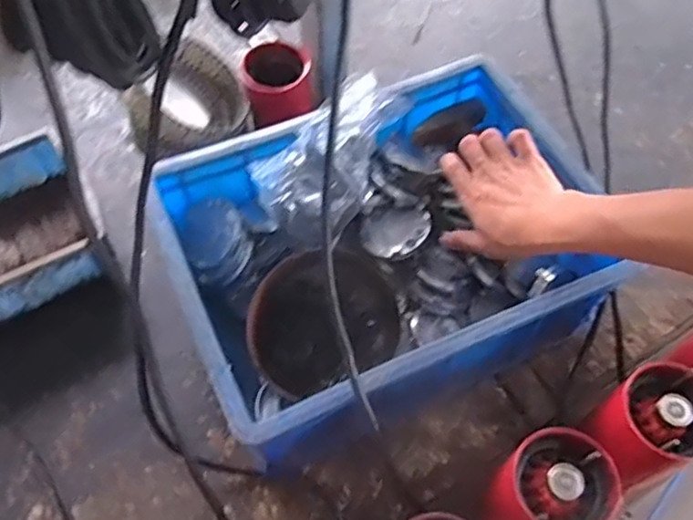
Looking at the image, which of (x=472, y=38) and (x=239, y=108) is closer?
(x=239, y=108)

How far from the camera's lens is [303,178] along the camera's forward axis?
0.64m

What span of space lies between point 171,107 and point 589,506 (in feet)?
2.00

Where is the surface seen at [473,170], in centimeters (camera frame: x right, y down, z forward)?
(12.5, -8.8, 63.9)

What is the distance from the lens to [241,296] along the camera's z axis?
2.277ft

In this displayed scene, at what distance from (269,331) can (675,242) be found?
15.15 inches

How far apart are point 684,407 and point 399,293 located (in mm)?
298

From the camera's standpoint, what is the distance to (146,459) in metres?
0.65

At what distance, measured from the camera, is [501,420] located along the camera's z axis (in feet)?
2.18

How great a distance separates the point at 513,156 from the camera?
631 mm

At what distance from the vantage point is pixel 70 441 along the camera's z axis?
65.9cm

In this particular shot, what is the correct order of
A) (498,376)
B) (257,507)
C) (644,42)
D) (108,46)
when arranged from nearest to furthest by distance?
(108,46)
(257,507)
(498,376)
(644,42)

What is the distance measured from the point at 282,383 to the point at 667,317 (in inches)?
17.14

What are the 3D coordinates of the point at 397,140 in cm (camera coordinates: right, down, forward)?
(5.6, -13.2, 71.5)

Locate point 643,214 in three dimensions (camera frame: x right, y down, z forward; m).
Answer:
(0.217, -0.033, 0.475)

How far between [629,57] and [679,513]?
3.254 feet

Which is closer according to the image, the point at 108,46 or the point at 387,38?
the point at 108,46

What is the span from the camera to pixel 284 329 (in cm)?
66.7

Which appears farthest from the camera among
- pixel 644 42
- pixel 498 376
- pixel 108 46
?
pixel 644 42

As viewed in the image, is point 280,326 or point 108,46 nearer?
point 108,46

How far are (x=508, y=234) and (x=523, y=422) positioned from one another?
21.3 centimetres

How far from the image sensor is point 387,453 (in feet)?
2.12

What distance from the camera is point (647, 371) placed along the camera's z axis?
52.9 cm
